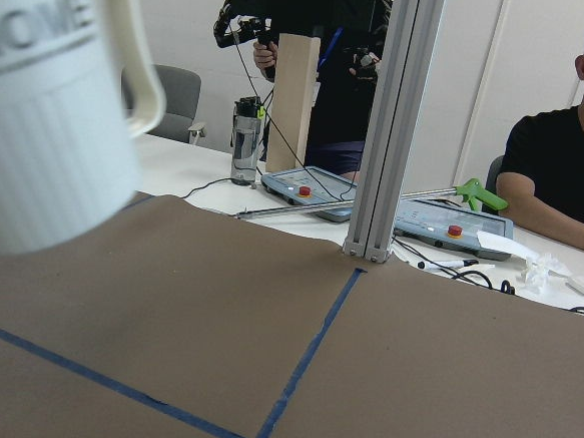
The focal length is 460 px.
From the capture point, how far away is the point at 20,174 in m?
0.161

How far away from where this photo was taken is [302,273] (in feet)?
2.094

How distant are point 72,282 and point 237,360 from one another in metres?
0.234

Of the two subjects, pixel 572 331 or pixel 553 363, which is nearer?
pixel 553 363

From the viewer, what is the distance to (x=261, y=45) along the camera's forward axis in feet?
4.422

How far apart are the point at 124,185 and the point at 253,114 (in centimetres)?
102.0

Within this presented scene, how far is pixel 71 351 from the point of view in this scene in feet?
1.444

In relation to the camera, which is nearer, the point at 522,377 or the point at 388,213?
the point at 522,377

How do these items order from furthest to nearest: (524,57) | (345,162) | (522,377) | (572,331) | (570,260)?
(524,57) → (345,162) → (570,260) → (572,331) → (522,377)

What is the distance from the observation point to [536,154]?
4.245ft

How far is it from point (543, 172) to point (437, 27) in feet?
2.956

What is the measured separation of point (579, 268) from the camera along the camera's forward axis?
102.0 cm

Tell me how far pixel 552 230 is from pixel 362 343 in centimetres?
86.2

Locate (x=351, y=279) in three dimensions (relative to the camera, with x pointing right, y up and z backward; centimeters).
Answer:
(8.2, -8.3, -64.1)

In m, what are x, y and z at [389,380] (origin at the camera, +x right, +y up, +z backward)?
(0.097, -0.161, -0.461)

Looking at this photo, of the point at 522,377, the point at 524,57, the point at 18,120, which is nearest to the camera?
the point at 18,120

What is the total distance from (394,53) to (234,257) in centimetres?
34.3

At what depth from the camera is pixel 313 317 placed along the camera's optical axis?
54.5 cm

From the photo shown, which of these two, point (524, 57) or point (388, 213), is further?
point (524, 57)

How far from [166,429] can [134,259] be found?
29.4 centimetres

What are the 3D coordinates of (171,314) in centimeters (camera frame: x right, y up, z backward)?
(-13.4, -10.6, -51.7)

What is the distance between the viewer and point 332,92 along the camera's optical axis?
5.202 ft

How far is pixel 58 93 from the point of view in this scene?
0.519 feet
